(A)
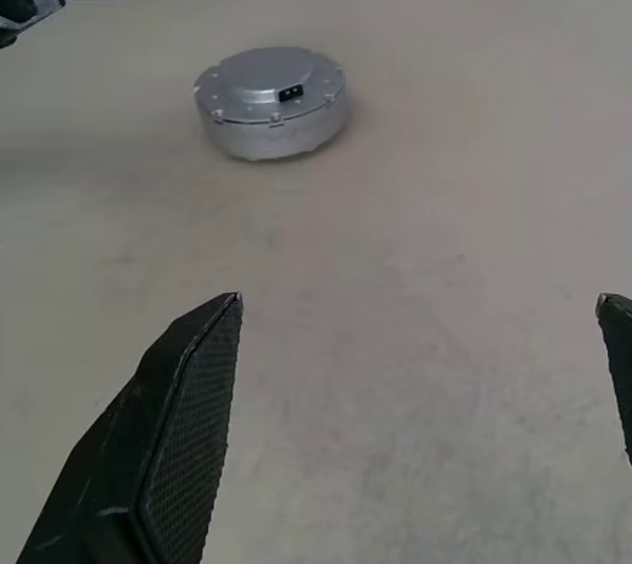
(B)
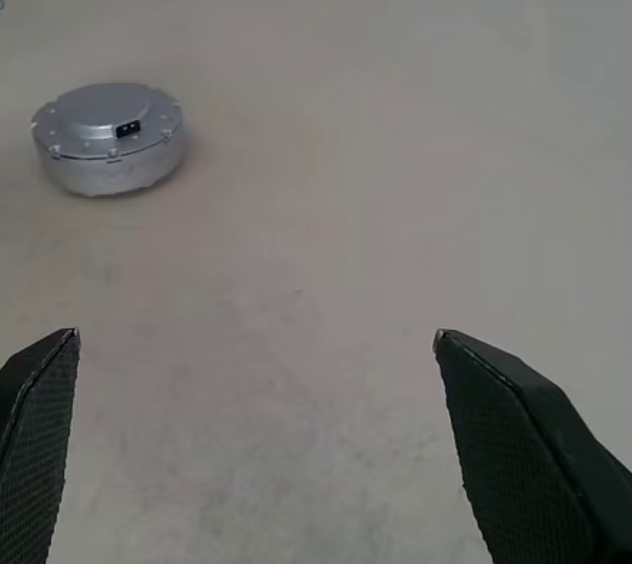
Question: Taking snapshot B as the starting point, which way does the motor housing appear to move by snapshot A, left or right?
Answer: right

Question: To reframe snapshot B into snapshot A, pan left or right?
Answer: left

